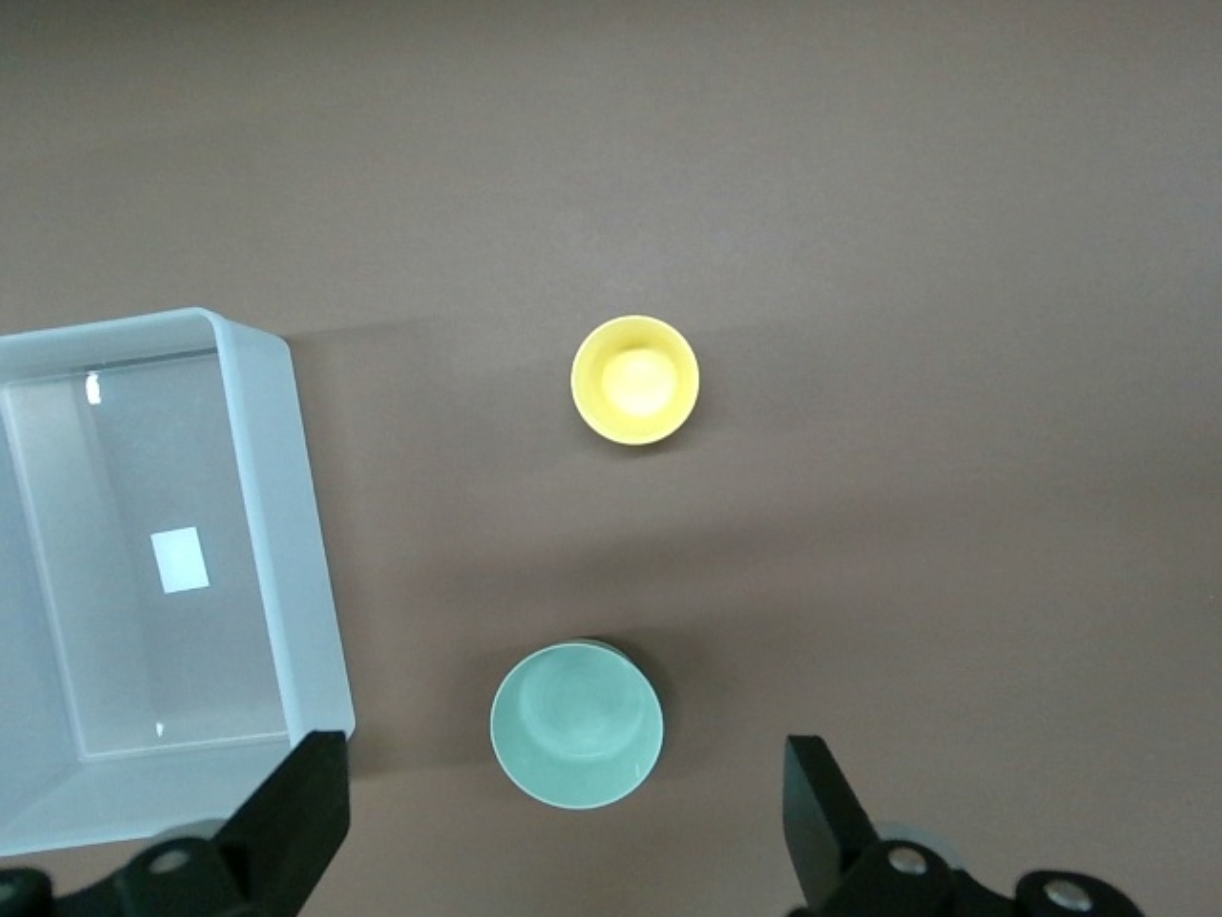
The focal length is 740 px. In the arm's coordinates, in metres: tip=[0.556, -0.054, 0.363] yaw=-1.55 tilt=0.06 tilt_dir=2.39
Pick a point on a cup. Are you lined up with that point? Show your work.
Cup: pixel (636, 381)
Where the gripper would land: (626, 484)
Error right in the picture ≈ 0.009 m
Error up in the picture ≈ 0.074 m
Picture right, in the arm's axes = (cos(yaw), sin(yaw)) = (cos(-1.55), sin(-1.55)) = (0.021, -1.000)
Picture up, in the arm's axes = (-sin(yaw), cos(yaw)) = (1.000, 0.021)
Move = error right * picture right + error up * picture up = 0.009 * (0.021, -1.000) + 0.074 * (1.000, 0.021) = (0.074, -0.007) m
New position = tip + move = (0.556, -0.054) + (0.074, -0.007) = (0.630, -0.061) m
Distance to move = sqrt(0.074^2 + (-0.007)^2) = 0.074 m
Lined up (within 0.02 m)? 0.074 >= 0.02, so no
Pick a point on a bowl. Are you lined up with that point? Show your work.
Bowl: pixel (575, 726)
Where the gripper would land: (626, 484)
Error right in the picture ≈ -0.042 m
Error up in the picture ≈ -0.182 m
Picture right, in the arm's axes = (cos(yaw), sin(yaw)) = (cos(-1.55), sin(-1.55)) = (0.021, -1.000)
Picture up, in the arm's axes = (-sin(yaw), cos(yaw)) = (1.000, 0.021)
Move = error right * picture right + error up * picture up = -0.042 * (0.021, -1.000) + (-0.182) * (1.000, 0.021) = (-0.183, 0.038) m
New position = tip + move = (0.556, -0.054) + (-0.183, 0.038) = (0.373, -0.016) m
Distance to move = sqrt((-0.183)^2 + 0.038^2) = 0.187 m
Lined up (within 0.02 m)? 0.187 >= 0.02, so no
